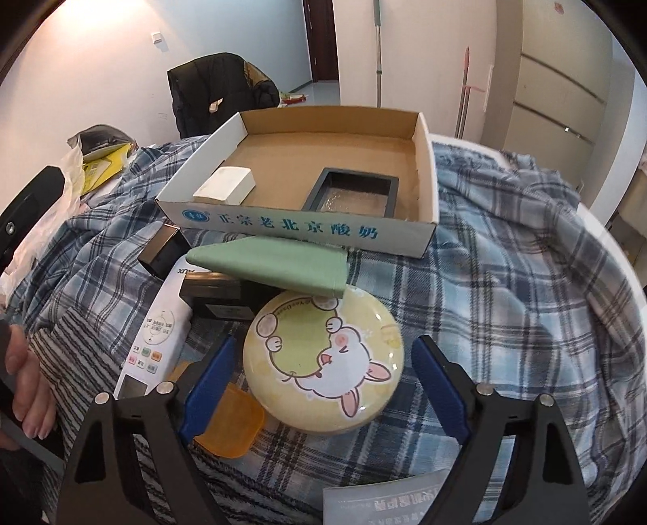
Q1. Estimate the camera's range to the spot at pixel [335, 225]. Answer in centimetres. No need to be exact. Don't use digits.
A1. seventeen centimetres

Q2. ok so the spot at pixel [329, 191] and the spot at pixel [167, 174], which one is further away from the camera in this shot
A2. the spot at pixel [167, 174]

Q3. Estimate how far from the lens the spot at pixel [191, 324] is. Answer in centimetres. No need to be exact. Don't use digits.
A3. sixteen centimetres

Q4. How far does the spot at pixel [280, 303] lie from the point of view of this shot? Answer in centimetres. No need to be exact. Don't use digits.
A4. eleven centimetres

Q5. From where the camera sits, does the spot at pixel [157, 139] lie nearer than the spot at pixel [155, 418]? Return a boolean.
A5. false

